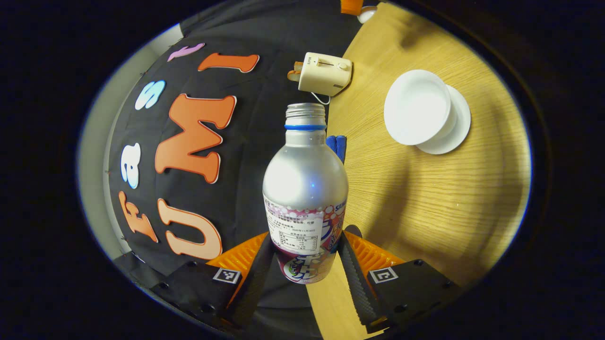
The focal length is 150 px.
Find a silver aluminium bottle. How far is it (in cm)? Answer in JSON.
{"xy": [305, 183], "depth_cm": 8.3}
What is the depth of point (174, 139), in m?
0.381
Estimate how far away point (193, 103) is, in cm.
40.0
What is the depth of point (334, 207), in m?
0.089
